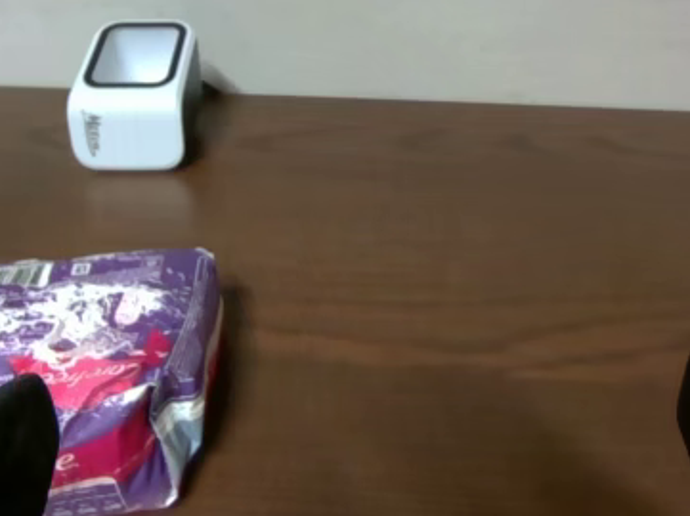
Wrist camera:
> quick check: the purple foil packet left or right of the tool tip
left
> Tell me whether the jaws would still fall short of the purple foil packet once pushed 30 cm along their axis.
no
